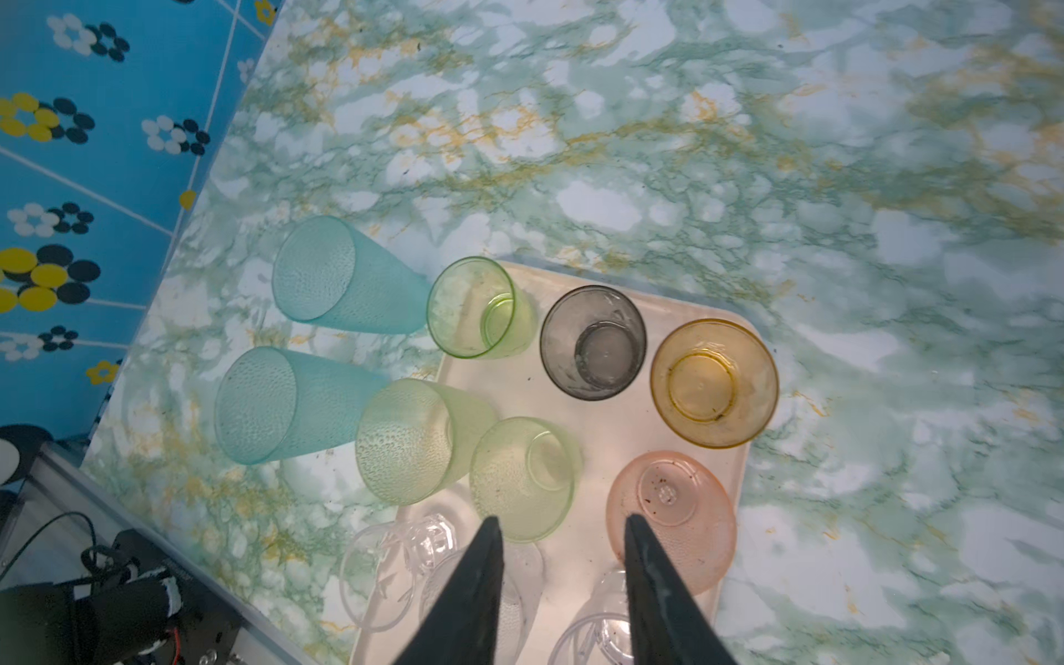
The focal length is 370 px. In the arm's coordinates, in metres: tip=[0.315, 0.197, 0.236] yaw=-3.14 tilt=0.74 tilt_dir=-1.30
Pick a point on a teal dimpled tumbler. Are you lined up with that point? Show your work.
Teal dimpled tumbler: at (341, 285)
Going straight down, the gripper lands at: (622, 456)
Error right in the image ≈ -0.191 m
Error up in the image ≈ 0.116 m
Image right, in the arm's axes = (cos(yaw), sin(yaw)) = (cos(-3.14), sin(-3.14)) = (-1.000, -0.002)
Image up, in the arm's axes = (-sin(yaw), cos(yaw)) = (0.002, -1.000)
Move = error right * image right + error up * image up = -0.191 * (-1.000, -0.002) + 0.116 * (0.002, -1.000) = (0.191, -0.116) m
Goal = tip + move = (0.315, 0.197) + (0.191, -0.116) = (0.506, 0.081) m
Distance to move = sqrt(0.191^2 + (-0.116)^2) = 0.223 m
Lined up (within 0.02 m)? 0.223 >= 0.02, so no
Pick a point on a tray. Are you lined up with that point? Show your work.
Tray: at (618, 428)
Going straight down, the gripper lands at: (622, 456)
Error right in the image ≈ -0.002 m
Error up in the image ≈ 0.021 m
Image right, in the arm's axes = (cos(yaw), sin(yaw)) = (cos(-3.14), sin(-3.14)) = (-1.000, -0.002)
Image up, in the arm's axes = (-sin(yaw), cos(yaw)) = (0.002, -1.000)
Move = error right * image right + error up * image up = -0.002 * (-1.000, -0.002) + 0.021 * (0.002, -1.000) = (0.002, -0.021) m
Goal = tip + move = (0.315, 0.197) + (0.002, -0.021) = (0.317, 0.176) m
Distance to move = sqrt(0.002^2 + (-0.021)^2) = 0.021 m
Lined up (within 0.02 m)? 0.021 >= 0.02, so no
